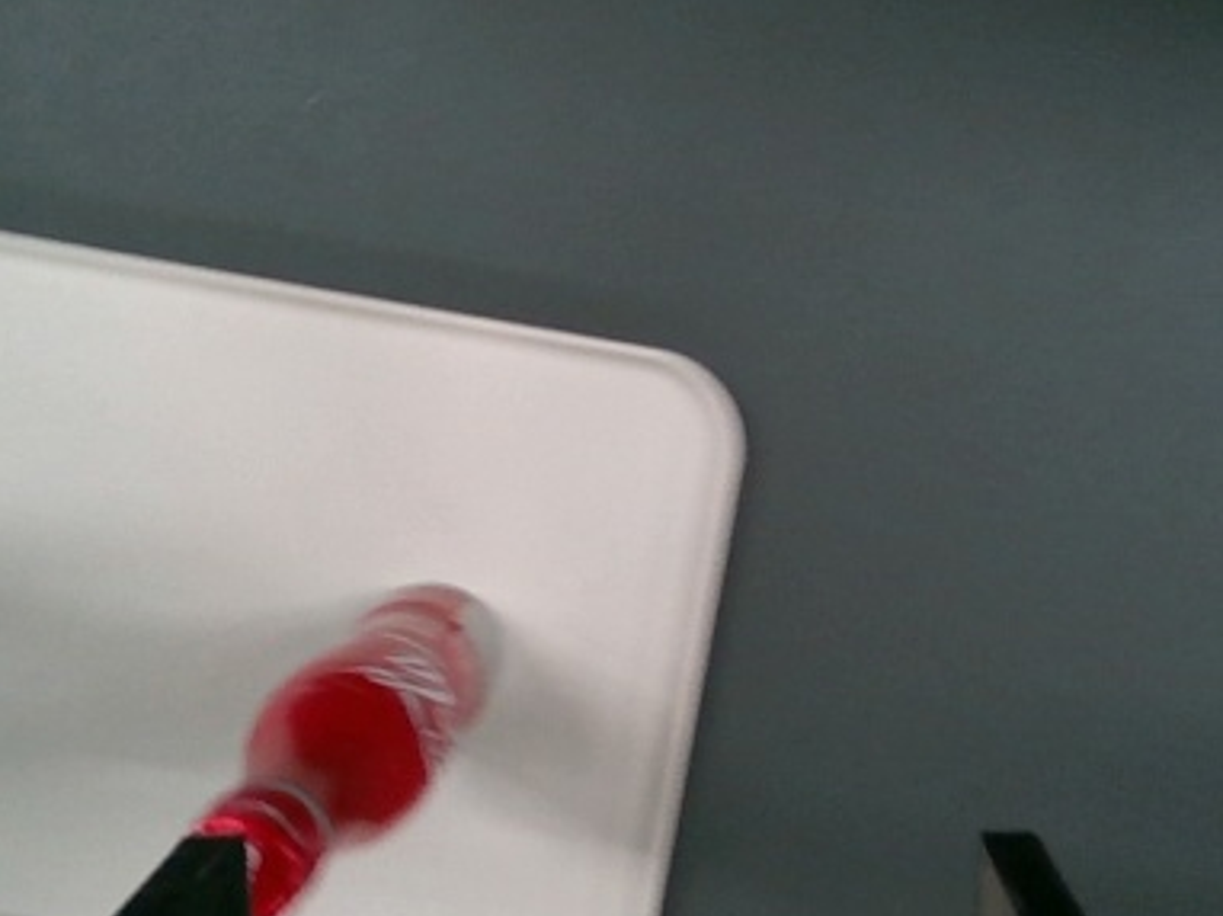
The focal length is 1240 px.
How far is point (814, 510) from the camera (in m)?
0.439
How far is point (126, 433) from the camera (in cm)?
43.5
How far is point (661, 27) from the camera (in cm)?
42.7
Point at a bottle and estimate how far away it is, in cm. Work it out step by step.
Pixel: (360, 728)
Opposite edges: (295, 678), (406, 810)
Span in pixels = √((406 − 295)² + (810 − 678)²) = 172 px
Real span ≈ 4.6 cm
Distance from the camera = focal length × real span / span in pixels = 1240 × 4.6 / 172 = 33.2 cm
